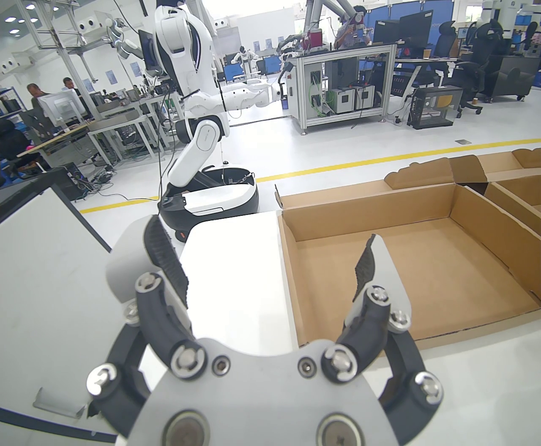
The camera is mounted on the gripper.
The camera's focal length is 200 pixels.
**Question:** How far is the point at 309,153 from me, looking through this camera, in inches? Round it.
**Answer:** 94 inches

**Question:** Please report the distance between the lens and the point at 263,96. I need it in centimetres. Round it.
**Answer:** 97 centimetres

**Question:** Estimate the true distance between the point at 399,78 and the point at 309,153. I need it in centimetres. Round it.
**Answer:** 170 centimetres

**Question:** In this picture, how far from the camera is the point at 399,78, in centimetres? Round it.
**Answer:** 255 centimetres

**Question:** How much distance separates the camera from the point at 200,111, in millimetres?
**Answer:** 1002 millimetres

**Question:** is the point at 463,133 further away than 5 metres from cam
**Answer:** no

